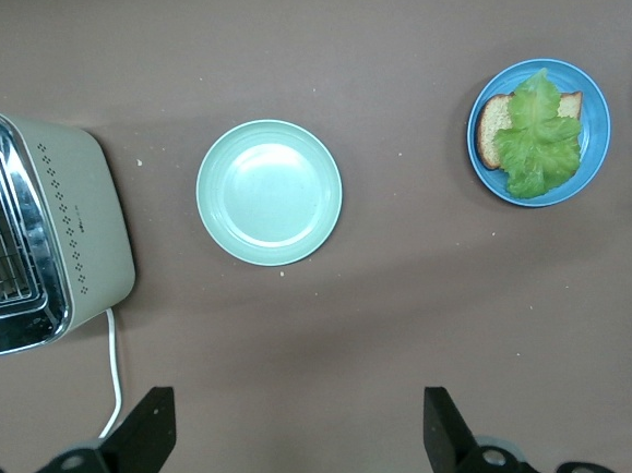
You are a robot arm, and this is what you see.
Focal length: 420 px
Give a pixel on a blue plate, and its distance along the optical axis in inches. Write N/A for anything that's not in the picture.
(598, 157), 22.7 inches

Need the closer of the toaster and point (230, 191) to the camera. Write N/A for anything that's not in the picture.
The toaster is nearer the lens.

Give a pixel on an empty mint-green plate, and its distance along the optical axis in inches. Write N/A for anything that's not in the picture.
(270, 192), 23.5 inches

